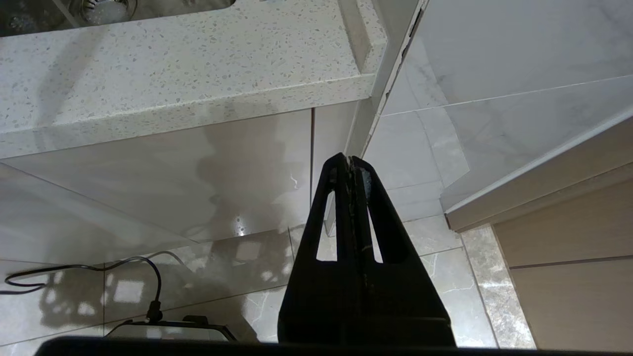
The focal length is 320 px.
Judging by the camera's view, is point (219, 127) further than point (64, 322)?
No

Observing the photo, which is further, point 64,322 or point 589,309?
point 64,322

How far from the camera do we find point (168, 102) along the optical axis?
0.857ft

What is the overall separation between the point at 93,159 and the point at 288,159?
0.746ft

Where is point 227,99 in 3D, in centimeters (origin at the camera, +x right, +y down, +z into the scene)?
(-7.6, -6.7, 26.5)

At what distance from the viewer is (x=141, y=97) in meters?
0.263

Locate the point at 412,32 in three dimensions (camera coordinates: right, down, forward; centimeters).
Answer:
(6.1, -9.6, 20.8)

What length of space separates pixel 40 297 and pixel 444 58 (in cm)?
129.3

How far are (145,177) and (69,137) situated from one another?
0.147 metres

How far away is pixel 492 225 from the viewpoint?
945mm

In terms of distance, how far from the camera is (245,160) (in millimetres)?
426

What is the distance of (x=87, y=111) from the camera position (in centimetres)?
25.8

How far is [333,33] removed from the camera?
283mm

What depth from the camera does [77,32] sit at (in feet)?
0.934

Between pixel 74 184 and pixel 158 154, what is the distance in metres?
0.131

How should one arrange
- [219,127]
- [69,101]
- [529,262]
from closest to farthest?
[69,101] → [219,127] → [529,262]

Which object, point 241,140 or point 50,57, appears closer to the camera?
point 50,57

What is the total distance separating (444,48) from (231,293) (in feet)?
3.046

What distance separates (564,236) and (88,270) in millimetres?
1319

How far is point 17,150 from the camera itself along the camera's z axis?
273 mm

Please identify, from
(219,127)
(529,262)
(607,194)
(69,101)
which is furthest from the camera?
(529,262)

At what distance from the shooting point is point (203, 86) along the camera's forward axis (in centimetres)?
26.6

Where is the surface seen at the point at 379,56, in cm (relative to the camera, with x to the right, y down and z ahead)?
(4.8, -9.6, 24.8)
